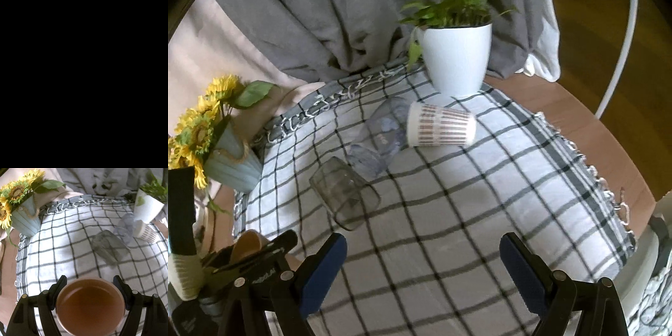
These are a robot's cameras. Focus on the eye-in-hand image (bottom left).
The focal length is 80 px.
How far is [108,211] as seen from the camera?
331mm

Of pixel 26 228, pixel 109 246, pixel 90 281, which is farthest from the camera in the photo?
pixel 26 228

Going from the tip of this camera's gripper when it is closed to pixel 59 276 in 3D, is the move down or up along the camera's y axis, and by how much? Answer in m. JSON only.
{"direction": "down", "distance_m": 0.028}

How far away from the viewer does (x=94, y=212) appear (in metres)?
0.33

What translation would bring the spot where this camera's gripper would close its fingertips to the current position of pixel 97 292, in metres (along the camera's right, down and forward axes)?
(0.003, 0.001, -0.055)

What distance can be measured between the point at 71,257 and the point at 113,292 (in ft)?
0.60

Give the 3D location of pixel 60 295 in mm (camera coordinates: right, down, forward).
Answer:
(-26, 45, 71)

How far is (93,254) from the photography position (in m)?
0.23

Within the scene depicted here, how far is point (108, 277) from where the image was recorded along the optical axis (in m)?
0.20

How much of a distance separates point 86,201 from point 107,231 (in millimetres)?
244

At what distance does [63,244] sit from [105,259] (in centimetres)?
14.3

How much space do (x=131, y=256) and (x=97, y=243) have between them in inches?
5.05

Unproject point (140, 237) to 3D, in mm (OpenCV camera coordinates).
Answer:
(198, -53, 228)

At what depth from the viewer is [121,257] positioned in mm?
223

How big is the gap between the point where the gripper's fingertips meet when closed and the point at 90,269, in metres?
0.09

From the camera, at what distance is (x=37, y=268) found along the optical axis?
22.4cm

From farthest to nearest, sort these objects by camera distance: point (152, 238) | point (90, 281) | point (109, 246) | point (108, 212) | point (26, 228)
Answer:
point (108, 212), point (26, 228), point (152, 238), point (109, 246), point (90, 281)

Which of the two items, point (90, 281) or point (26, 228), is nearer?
point (90, 281)

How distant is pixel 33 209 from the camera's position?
0.22 m

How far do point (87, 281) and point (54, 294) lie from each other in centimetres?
4.0

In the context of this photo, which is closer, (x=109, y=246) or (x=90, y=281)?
(x=90, y=281)

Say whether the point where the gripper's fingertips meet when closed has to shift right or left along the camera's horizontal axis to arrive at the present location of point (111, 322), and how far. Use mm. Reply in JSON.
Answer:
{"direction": "right", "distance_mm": 18}

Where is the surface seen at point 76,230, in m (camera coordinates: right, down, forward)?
(-0.029, -0.079, 0.284)

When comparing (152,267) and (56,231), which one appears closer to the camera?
(152,267)

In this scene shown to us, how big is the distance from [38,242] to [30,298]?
0.830ft

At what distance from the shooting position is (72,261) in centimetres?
23.0

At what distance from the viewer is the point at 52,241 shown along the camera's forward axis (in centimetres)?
27.0
